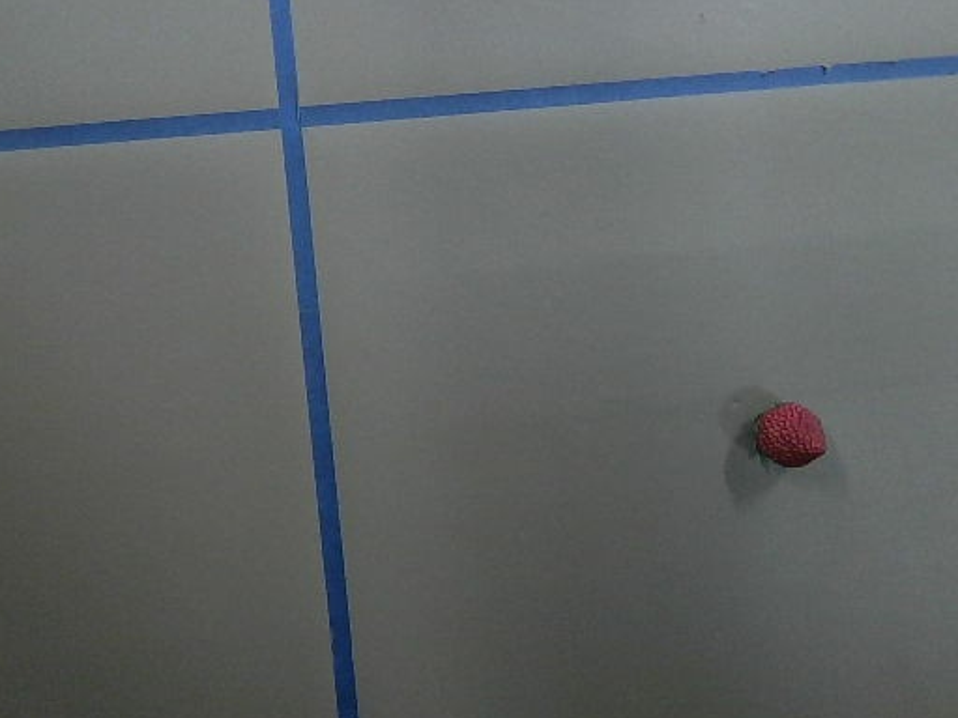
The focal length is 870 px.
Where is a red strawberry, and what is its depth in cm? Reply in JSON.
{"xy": [792, 438], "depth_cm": 40.8}
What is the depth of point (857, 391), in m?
0.44
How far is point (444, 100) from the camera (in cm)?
42.3
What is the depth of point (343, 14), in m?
0.42
